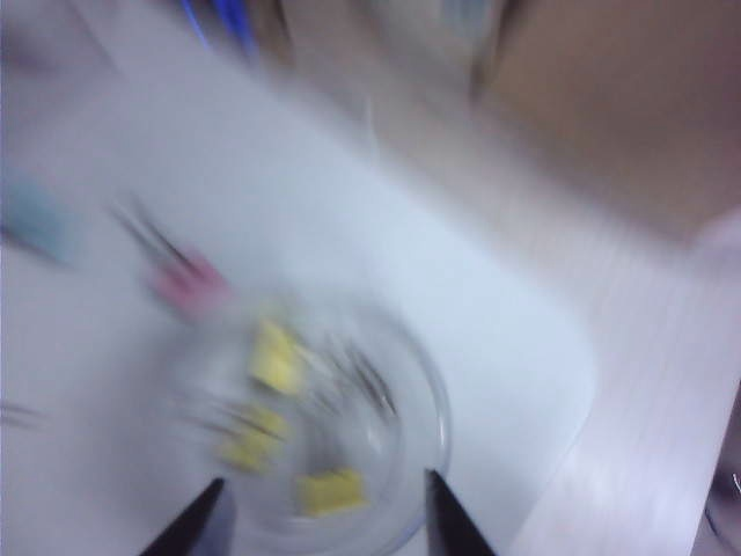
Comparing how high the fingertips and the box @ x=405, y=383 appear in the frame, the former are lower.
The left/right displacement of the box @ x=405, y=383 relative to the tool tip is 0.8 inches to the right.
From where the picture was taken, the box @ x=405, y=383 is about 10.4 inches away.
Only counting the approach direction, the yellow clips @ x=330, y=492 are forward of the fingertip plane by 3.8 inches.
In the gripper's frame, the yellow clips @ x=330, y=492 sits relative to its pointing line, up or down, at 4.7 inches down.
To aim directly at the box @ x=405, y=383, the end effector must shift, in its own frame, down.
